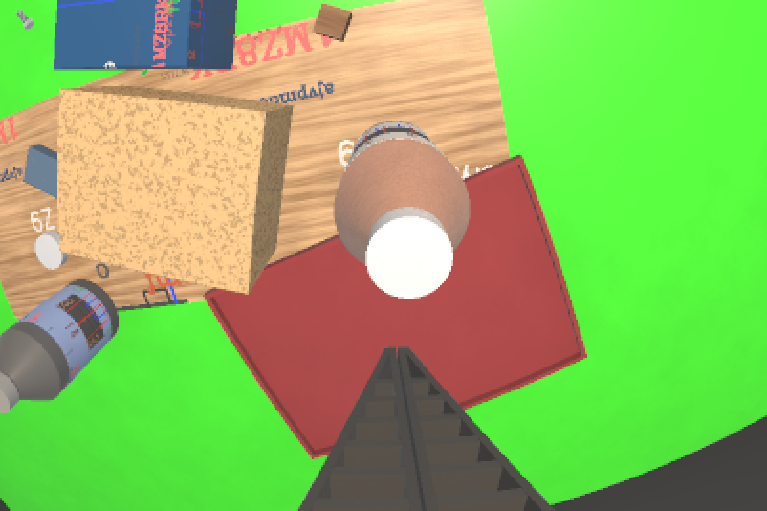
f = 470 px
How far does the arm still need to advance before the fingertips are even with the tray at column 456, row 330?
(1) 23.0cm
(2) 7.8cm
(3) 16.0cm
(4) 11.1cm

1

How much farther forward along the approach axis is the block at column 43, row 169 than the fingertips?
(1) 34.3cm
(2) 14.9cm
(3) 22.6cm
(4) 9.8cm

3

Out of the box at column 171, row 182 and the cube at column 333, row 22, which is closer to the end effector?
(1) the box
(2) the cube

1

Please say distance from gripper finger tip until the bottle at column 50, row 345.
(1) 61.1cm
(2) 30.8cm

2

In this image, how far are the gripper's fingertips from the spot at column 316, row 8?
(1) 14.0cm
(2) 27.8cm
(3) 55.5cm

2

